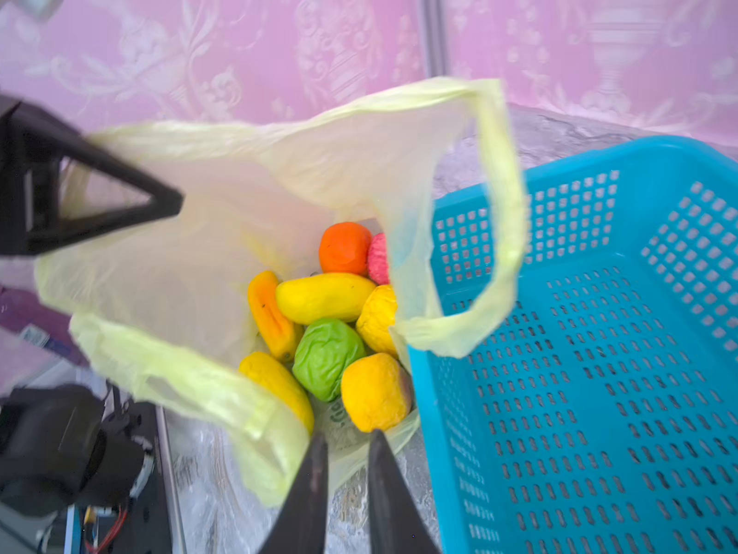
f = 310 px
What's the depth to point (445,351)? 15.2 centimetres
Say the depth of the fruit seen at (324,298). 34.9 centimetres
What's the z-distance of point (598,205) from the camera? 31.9 centimetres
For point (452,512) and point (179,450), which is farther from the camera? point (179,450)
closer one? point (306,500) / point (187,493) point (306,500)
